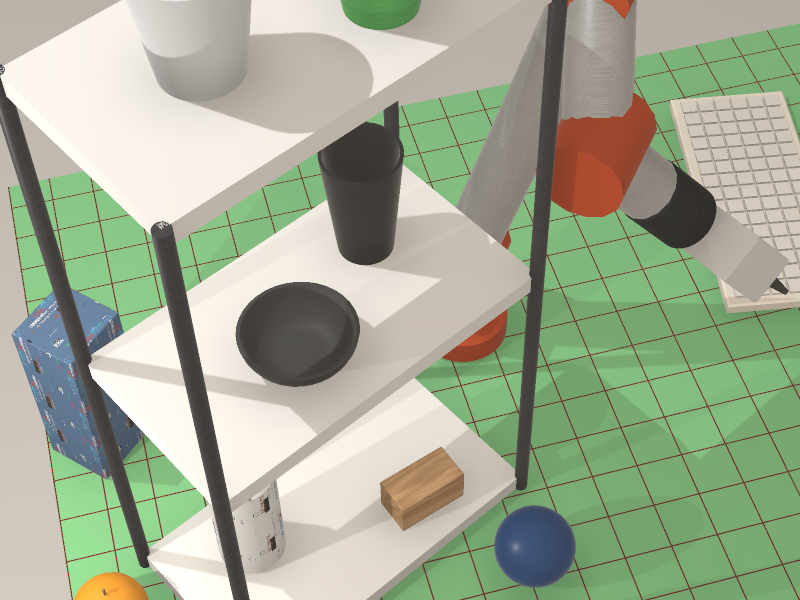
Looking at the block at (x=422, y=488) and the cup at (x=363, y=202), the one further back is the block.
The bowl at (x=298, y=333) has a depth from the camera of 120 centimeters.
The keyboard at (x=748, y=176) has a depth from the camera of 170 centimeters.
